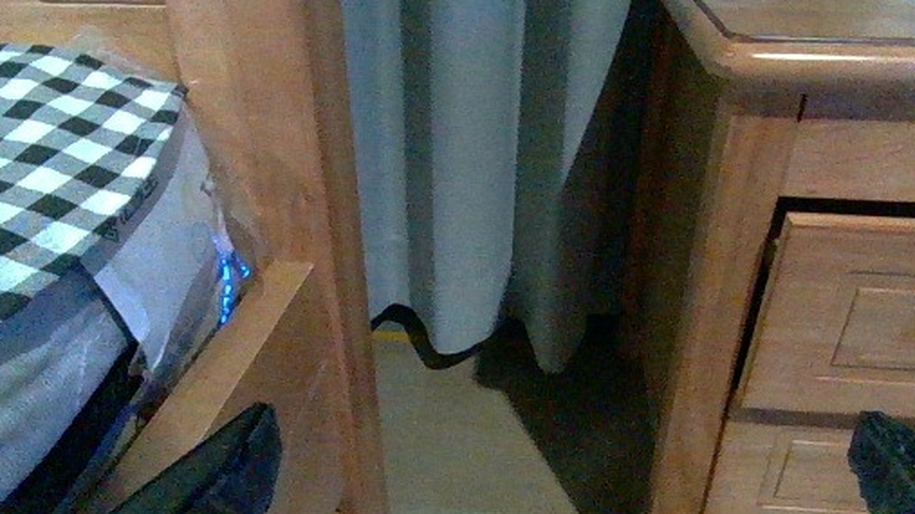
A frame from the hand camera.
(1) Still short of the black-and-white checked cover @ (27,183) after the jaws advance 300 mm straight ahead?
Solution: No.
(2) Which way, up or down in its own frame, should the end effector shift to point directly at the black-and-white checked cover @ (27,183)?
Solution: Down.
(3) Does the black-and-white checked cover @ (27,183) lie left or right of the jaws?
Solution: Left.
